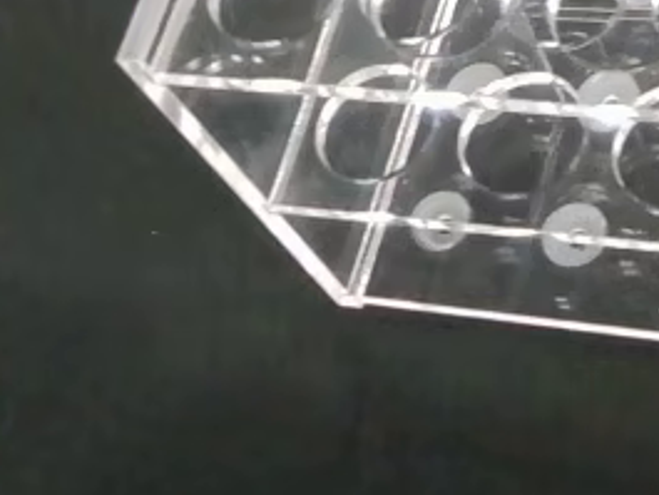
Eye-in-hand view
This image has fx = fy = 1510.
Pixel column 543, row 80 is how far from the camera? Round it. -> 26 centimetres
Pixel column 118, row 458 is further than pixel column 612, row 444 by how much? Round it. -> 3 centimetres
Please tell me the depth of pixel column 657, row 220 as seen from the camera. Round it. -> 24 centimetres
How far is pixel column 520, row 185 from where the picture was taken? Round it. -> 25 centimetres
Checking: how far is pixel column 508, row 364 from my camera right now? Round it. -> 24 centimetres
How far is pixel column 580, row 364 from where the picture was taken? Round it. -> 24 centimetres
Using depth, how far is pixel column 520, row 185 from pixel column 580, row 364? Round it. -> 3 centimetres
